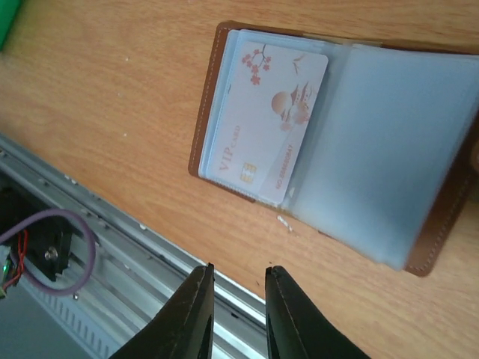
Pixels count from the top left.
### The white credit card is the destination. Which way should the card holder at pixel (x=418, y=259) be pushed: left or right?
Left

### The card holder at pixel (x=418, y=259) stays where it is. Does the white credit card need to move up or down in the image to get there?
Down

